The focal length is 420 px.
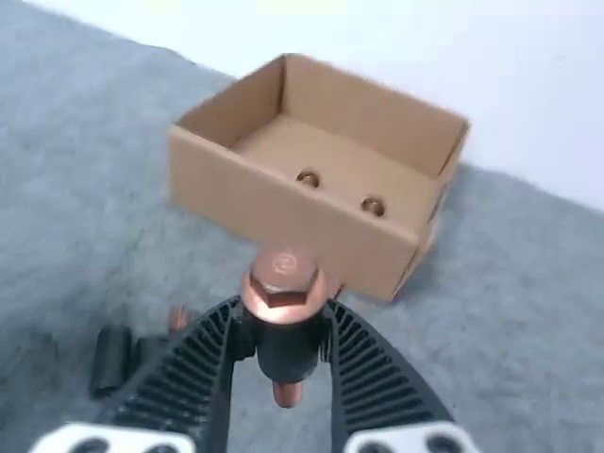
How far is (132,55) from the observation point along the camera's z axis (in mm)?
487

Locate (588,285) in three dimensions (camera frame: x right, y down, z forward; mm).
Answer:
(235, 50, 362)

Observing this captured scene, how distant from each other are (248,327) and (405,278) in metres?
0.18

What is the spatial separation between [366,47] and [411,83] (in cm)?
5.9

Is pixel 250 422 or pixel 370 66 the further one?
pixel 370 66

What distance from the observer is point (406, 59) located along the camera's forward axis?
17.00 inches

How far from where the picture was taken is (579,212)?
438mm

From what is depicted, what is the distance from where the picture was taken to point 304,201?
27.6cm

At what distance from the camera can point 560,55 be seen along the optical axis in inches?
15.05

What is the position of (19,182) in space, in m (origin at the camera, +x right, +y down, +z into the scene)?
(-0.219, -0.033, 0.320)

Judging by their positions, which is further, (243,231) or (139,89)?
(139,89)

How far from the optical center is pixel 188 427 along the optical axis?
0.08m

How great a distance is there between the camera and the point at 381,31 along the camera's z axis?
424mm

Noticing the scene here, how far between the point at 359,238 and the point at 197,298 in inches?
4.46

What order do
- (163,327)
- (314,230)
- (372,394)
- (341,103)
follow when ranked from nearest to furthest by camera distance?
1. (372,394)
2. (163,327)
3. (314,230)
4. (341,103)

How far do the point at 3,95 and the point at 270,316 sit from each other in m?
0.41

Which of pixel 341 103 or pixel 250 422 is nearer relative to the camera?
pixel 250 422

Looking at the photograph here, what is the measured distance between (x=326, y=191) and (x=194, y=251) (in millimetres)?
132

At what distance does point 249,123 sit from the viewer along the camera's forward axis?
15.93 inches

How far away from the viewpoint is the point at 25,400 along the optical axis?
219 mm

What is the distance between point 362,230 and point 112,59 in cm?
37.3

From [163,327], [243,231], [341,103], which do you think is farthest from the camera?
[341,103]

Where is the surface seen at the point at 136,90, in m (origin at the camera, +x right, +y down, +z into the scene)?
(-0.179, -0.140, 0.438)
